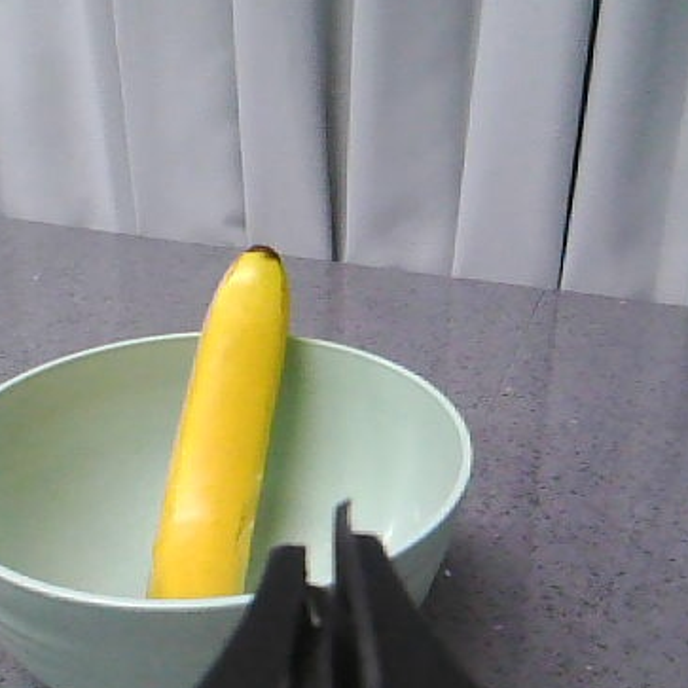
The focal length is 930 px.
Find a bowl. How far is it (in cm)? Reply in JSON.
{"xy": [48, 472], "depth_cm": 40.7}
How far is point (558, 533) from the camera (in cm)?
46.3
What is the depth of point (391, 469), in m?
0.41
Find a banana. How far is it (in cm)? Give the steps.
Location: (217, 465)
Edge pixels: (183, 417), (270, 432)
Span in pixels = sqrt((270 - 183)^2 + (432 - 417)^2) = 88 px
Actual span: about 3.8 cm
Depth = focal length * actual span / span in pixels = 930 * 3.8 / 88 = 40.2 cm
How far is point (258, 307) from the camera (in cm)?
40.7
